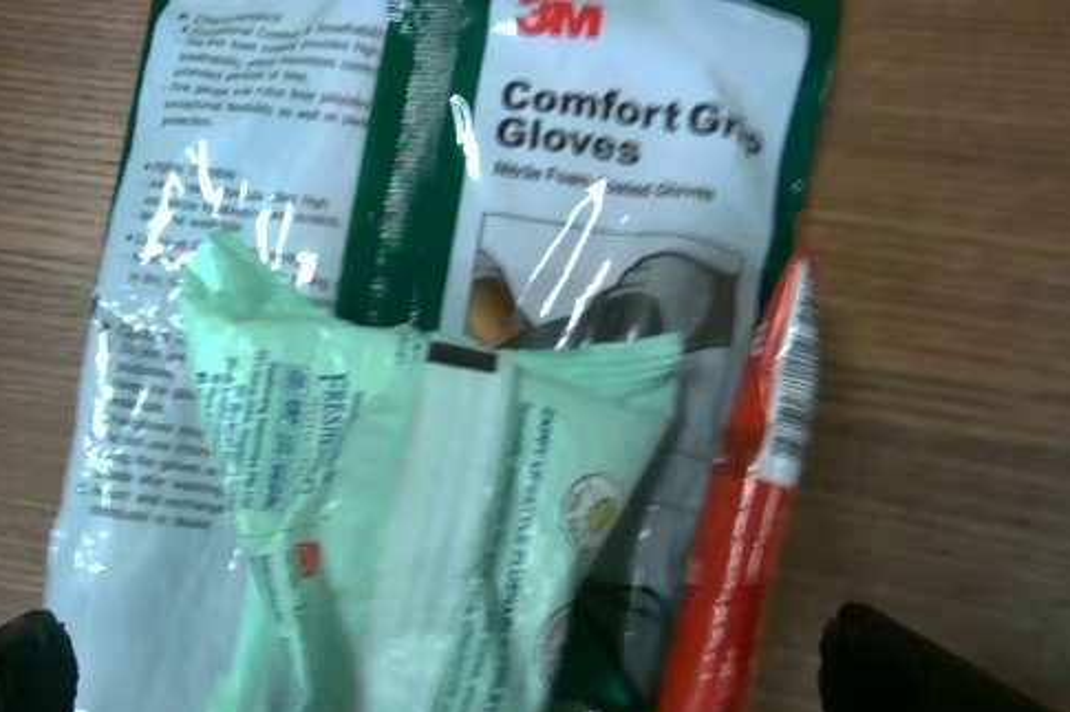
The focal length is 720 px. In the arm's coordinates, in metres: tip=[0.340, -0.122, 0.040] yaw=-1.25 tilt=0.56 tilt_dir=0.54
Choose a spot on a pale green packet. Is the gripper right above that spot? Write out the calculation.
Pale green packet: at (431, 459)
Spot straight below the gripper: (446, 643)
Error right in the picture ≈ -0.002 m
Error up in the picture ≈ 0.026 m
Picture right, in the arm's axes = (cos(yaw), sin(yaw)) = (cos(-1.25), sin(-1.25)) = (0.315, -0.949)
Picture up, in the arm's axes = (-sin(yaw), cos(yaw)) = (0.949, 0.315)
Move = error right × picture right + error up × picture up = -0.002 × (0.315, -0.949) + 0.026 × (0.949, 0.315) = (0.024, 0.010) m
New position = tip + move = (0.340, -0.122) + (0.024, 0.010) = (0.364, -0.112) m
Distance to move = √(0.024² + 0.010²) = 0.026 m
Lined up (within 0.02 m)? 0.026 ≥ 0.02, so no
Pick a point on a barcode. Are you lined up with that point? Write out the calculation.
Barcode: at (793, 386)
Spot straight below the gripper: (446, 643)
Error right in the picture ≈ 0.050 m
Error up in the picture ≈ 0.036 m
Picture right, in the arm's axes = (cos(yaw), sin(yaw)) = (cos(-1.25), sin(-1.25)) = (0.315, -0.949)
Picture up, in the arm's axes = (-sin(yaw), cos(yaw)) = (0.949, 0.315)
Move = error right × picture right + error up × picture up = 0.050 × (0.315, -0.949) + 0.036 × (0.949, 0.315) = (0.050, -0.036) m
New position = tip + move = (0.340, -0.122) + (0.050, -0.036) = (0.390, -0.158) m
Distance to move = √(0.050² + (-0.036)²) = 0.062 m
Lined up (within 0.02 m)? 0.062 ≥ 0.02, so no
